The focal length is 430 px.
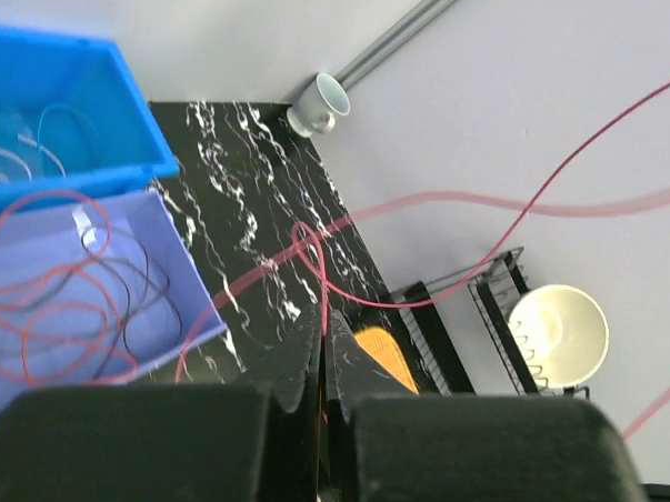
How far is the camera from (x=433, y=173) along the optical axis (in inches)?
31.55

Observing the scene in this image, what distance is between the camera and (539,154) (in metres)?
0.70

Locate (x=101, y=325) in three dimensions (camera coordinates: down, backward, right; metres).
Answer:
(0.076, -0.431, -0.236)

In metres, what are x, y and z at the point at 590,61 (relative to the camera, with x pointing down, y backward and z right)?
(-0.277, -0.637, 0.374)

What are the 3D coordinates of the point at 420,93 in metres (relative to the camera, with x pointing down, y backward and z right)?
(-0.279, -0.776, 0.152)

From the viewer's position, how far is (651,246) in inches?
25.81

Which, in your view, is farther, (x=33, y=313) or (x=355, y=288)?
(x=355, y=288)

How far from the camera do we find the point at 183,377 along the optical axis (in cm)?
48.0

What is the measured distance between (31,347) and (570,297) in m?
0.69

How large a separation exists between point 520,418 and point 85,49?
0.51 meters

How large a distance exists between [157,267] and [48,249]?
10.8cm

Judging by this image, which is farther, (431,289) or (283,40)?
(431,289)

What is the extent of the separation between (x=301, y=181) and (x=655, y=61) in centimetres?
54.9

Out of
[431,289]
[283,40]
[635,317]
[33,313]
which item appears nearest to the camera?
[33,313]

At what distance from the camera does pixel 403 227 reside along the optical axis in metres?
0.84

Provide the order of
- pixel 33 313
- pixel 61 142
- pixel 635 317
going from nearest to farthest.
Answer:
pixel 33 313 < pixel 61 142 < pixel 635 317

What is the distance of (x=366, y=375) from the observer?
0.09 metres

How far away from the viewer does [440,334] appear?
840 millimetres

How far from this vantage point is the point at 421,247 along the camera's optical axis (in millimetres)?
833

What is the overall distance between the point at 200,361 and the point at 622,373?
2.248 feet

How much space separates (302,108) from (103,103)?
0.40 meters

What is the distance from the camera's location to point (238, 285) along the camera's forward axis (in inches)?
23.06

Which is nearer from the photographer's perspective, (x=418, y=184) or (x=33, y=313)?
(x=33, y=313)
